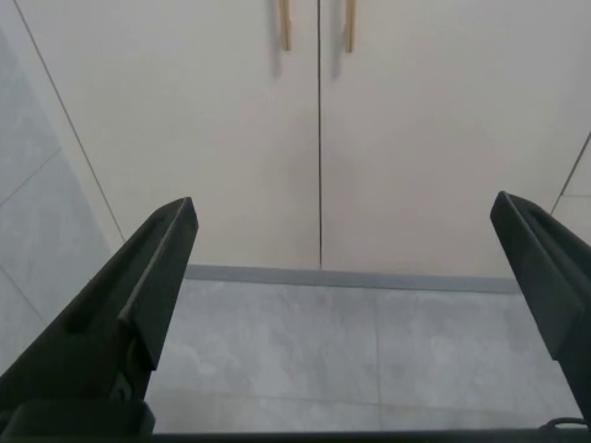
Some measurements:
Which one is less deep in the scene, the spot at pixel (490, 67) or the spot at pixel (273, 374)? Format: JSON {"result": "spot at pixel (490, 67)"}
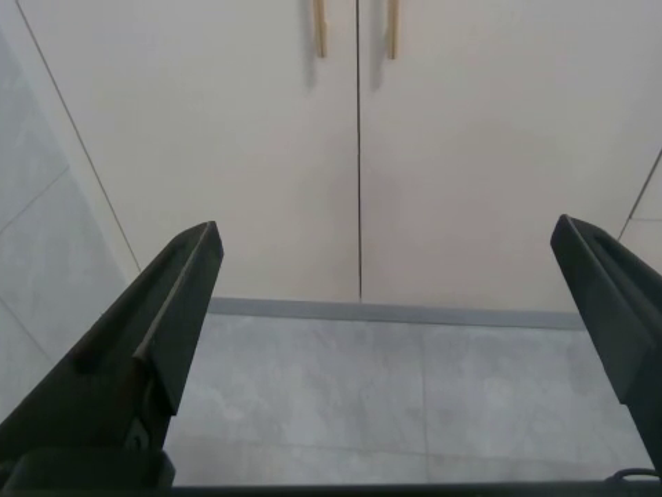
Which one is less deep in the scene, the spot at pixel (509, 61) or the spot at pixel (360, 391)? Format: JSON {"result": "spot at pixel (509, 61)"}
